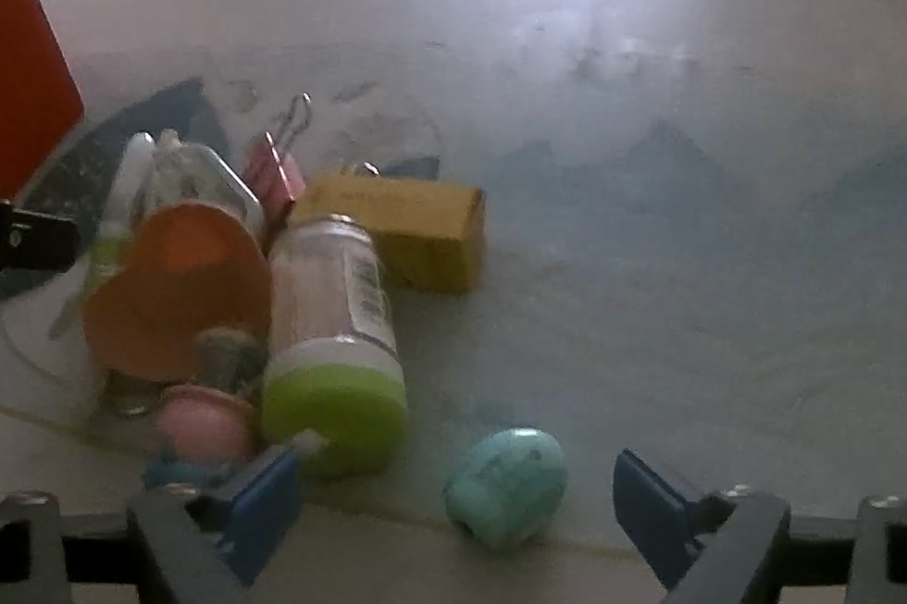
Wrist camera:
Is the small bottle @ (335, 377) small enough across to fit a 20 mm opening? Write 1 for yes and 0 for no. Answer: 0
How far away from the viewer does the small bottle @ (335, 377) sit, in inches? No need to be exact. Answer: approx. 8 in
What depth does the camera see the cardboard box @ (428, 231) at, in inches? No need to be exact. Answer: approx. 10 in
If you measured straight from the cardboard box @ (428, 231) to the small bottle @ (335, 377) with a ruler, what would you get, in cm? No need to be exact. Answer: approx. 7 cm
